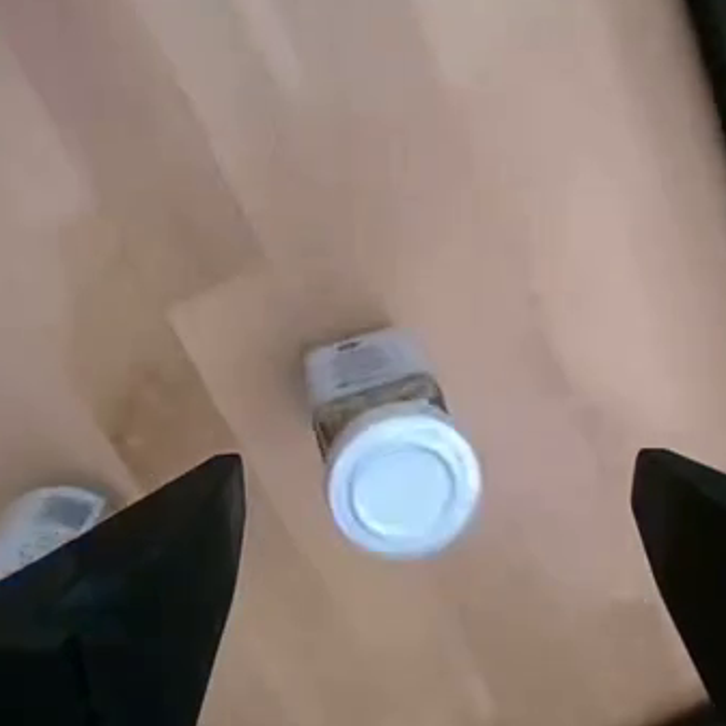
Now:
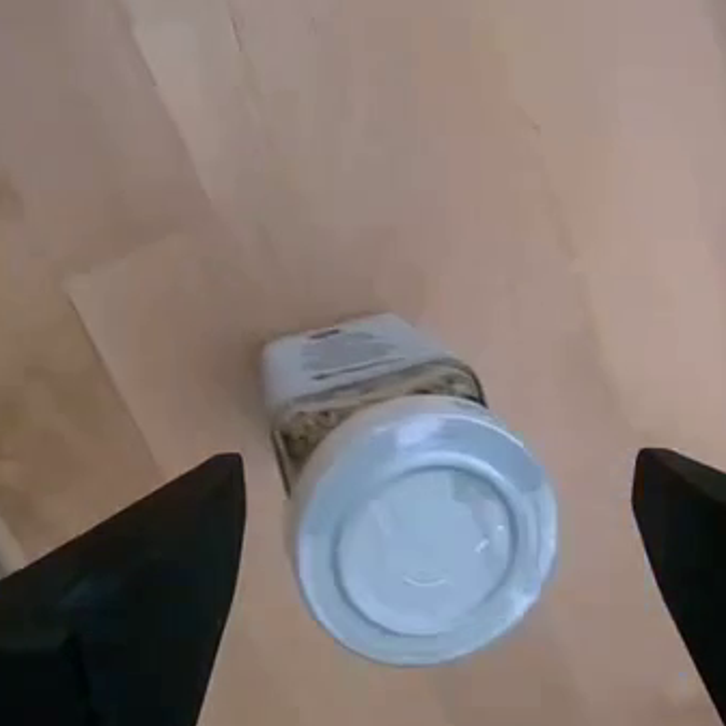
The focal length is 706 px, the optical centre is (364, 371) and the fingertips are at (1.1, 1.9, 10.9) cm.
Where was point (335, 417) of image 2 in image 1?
[349, 415]
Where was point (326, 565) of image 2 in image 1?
[346, 503]
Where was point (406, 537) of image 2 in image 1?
[391, 486]
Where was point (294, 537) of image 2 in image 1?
[326, 488]
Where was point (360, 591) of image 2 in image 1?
[367, 517]
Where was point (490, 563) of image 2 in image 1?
[441, 498]
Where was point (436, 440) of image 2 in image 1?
[406, 432]
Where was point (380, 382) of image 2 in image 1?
[377, 391]
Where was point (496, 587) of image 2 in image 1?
[445, 511]
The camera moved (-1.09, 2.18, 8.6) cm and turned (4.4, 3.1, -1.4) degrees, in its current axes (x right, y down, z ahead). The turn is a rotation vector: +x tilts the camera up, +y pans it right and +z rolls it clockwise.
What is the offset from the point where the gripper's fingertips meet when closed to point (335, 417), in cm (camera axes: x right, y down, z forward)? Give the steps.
Same point in image 1: (349, 415)
Lens distortion: small
With the camera's turn undone = (349, 415) rotated by (-4.4, -3.1, 1.4) degrees = (309, 469)
Disparity in y = 469 - 417 = 52 px
Pixels from centre = 469 - 371 = 98 px
Depth = (focal length * move down - pixels from centre * move ahead) / disparity = (706 * 2.18 - 98 * 8.6) / 52 = (1539.08 - 842.8) / 52 = 696.28 / 52 = 13.4 cm
Right of the camera = (x - centre x) * depth / focal length = (335 - 364) * 13.4 / 706 = -0.6 cm
Down from the camera = (y - centre y) * depth / focal length = (417 - 371) * 13.4 / 706 = 0.9 cm
From the fingertips = (right, down, depth) - fingertips = (-0.6, 0.9, 13.4) - (1.1, 1.9, 10.9) = (-1.7, -1.0, 2.5) cm
Between the fingers? no
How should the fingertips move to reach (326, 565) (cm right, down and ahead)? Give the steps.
Same point in image 1: (346, 503)
Lens distortion: small
With the camera's turn undone = (346, 503) rotated by (-4.4, -3.1, 1.4) degrees = (303, 560)
Disparity in x = 303 - 326 = -23 px
Pixels from centre = 303 - 364 = -61 px
Depth = (focal length * move right - pixels from centre * move ahead) / disparity = (706 * (-1.09) - (-61) * 8.6) / (-23) = (-769.54 - (-524.6)) / (-23) = -244.94 / (-23) = 10.6 cm
Right of the camera = (x - centre x) * depth / focal length = (326 - 364) * 10.6 / 706 = -0.6 cm
Down from the camera = (y - centre y) * depth / focal length = (565 - 371) * 10.6 / 706 = 2.9 cm
From the fingertips = (right, down, depth) - fingertips = (-0.6, 2.9, 10.6) - (1.1, 1.9, 10.9) = (-1.7, 1.0, -0.3) cm
Between the fingers? yes
